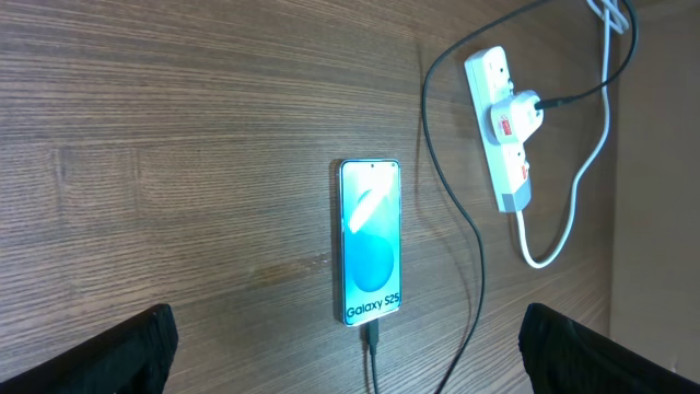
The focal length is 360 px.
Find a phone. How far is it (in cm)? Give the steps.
Location: (370, 175)
Edges: (370, 160), (370, 320)
Size in pixels = 320 - 160 = 160 px
Real size ≈ 14.6 cm
Depth = focal length · real size / size in pixels = 360 · 14.6 / 160 = 32.9 cm
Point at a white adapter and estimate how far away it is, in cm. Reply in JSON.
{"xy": [509, 118], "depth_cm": 38.9}
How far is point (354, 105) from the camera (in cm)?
31.6
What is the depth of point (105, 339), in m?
0.071
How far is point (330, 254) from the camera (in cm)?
30.7
